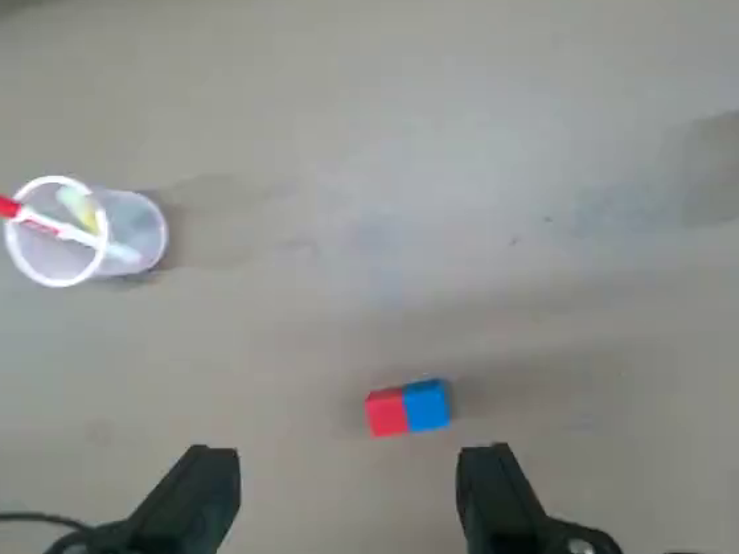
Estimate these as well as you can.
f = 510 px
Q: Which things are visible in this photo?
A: A red block, a blue block, a translucent cup holding pens, a dark cable and two black gripper fingers are visible on or above a grey surface.
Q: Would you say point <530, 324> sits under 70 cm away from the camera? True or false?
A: true
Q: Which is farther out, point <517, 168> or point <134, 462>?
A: point <134, 462>
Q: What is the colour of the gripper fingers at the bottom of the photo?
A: Black.
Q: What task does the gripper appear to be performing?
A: Apparently approaching blocks to grasp them.
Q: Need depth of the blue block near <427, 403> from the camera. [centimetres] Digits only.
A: 45.1
